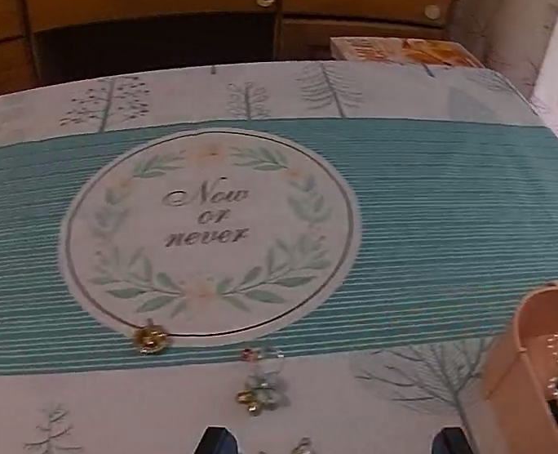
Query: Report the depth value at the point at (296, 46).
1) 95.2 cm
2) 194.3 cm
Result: 1
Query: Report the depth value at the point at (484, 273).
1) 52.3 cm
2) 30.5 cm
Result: 2
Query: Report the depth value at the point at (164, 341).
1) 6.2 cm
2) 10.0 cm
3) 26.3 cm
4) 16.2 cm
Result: 3
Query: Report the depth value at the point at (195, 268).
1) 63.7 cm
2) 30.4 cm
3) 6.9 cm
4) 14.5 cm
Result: 2
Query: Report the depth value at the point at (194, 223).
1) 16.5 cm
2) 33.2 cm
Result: 2
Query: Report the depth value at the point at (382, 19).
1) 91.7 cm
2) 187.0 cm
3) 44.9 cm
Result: 1
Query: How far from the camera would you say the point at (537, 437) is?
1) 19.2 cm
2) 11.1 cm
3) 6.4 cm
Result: 1
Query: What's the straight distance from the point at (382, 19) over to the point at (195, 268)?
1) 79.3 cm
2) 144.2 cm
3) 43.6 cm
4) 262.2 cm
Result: 1
